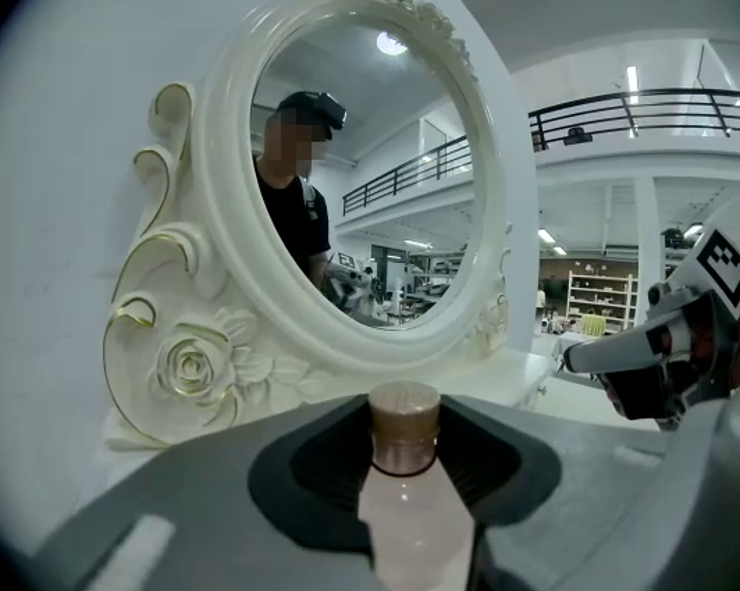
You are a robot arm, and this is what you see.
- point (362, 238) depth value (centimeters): 525
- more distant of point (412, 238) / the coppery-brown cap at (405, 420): point (412, 238)
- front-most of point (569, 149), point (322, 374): point (322, 374)
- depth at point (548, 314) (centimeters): 403
